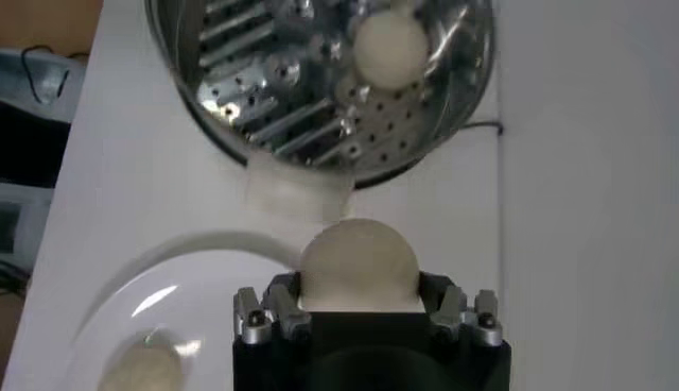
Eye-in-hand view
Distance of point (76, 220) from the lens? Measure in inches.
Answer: About 16.3 inches
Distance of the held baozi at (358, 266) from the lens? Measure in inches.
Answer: About 8.9 inches
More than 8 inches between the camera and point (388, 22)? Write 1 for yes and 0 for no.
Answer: 1
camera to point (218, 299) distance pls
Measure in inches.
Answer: About 16.6 inches
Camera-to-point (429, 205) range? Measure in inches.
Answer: About 20.1 inches
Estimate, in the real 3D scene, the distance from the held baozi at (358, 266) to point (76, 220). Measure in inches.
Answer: About 14.8 inches
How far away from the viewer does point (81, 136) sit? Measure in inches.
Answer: About 17.0 inches
